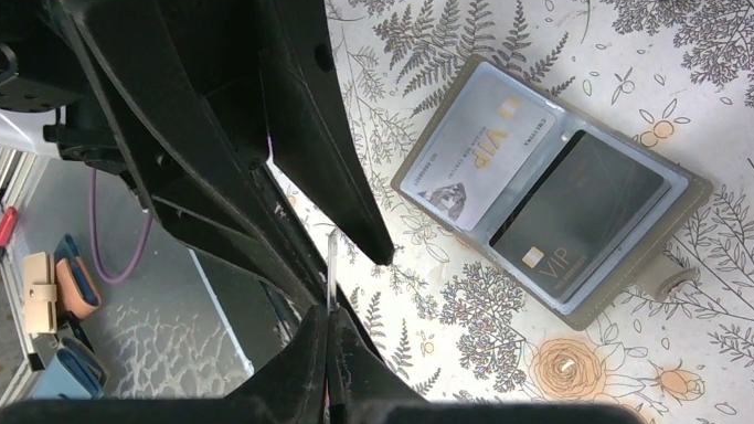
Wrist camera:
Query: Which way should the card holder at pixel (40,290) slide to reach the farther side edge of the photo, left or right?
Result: right
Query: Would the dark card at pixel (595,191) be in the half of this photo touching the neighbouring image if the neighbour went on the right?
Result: yes
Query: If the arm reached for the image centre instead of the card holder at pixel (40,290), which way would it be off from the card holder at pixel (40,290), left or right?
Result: right
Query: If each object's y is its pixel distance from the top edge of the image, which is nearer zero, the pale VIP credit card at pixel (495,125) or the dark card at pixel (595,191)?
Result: the pale VIP credit card
